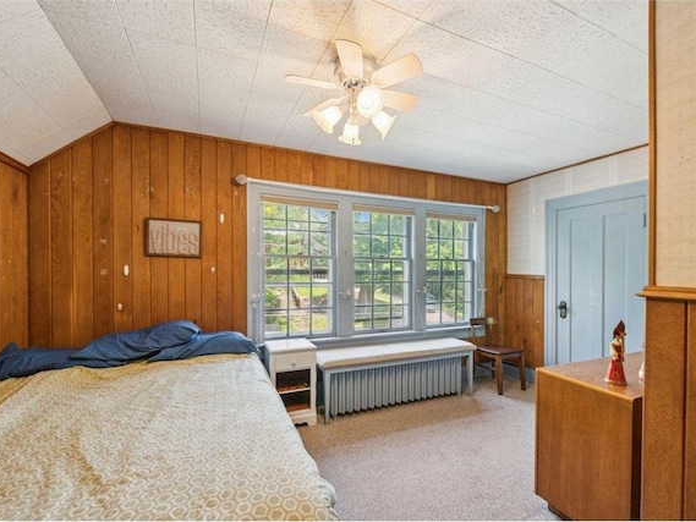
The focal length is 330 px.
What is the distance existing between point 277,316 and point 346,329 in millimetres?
769

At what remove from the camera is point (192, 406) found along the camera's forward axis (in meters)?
1.61

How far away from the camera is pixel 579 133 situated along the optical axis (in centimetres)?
282

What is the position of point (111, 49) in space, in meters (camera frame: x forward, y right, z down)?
(1.72, -1.26, -1.12)

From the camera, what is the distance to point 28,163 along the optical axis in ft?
7.92

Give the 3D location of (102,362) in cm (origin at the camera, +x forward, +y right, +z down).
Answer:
(220, -168, 69)

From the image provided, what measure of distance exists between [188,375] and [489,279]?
3.74 meters

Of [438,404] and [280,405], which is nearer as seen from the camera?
[280,405]

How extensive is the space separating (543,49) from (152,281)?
3162mm

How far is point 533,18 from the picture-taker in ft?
4.91

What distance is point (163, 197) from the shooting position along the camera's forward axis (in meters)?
2.80

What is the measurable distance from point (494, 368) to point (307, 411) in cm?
230

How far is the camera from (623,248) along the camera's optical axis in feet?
10.6

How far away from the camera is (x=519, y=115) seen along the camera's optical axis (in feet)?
8.10

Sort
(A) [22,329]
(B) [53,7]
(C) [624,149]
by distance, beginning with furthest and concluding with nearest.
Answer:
(C) [624,149] > (A) [22,329] > (B) [53,7]

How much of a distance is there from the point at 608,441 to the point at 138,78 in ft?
10.7

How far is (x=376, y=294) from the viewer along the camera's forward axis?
12.4 feet

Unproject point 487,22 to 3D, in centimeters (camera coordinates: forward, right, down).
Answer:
(152, 65, -111)

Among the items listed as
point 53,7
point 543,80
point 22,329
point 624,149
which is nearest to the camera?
point 53,7

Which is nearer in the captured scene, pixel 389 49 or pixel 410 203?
pixel 389 49

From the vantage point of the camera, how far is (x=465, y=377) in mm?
3901

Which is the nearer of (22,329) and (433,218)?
(22,329)

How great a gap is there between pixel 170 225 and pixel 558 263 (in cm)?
411
